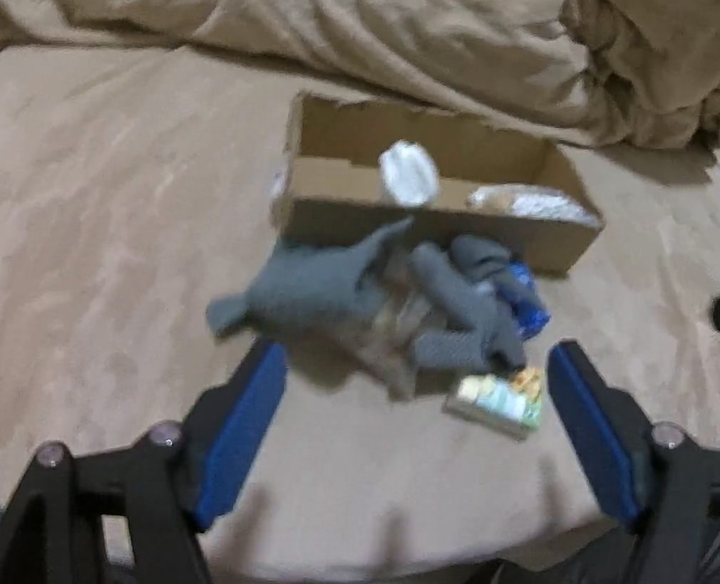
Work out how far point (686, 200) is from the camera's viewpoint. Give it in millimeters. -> 536 mm.
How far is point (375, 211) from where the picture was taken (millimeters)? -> 275 mm.
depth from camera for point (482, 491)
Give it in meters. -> 0.257 m.
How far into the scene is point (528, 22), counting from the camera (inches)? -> 15.7 in.
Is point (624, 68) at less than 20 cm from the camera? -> No.
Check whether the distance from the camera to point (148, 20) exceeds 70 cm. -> No.
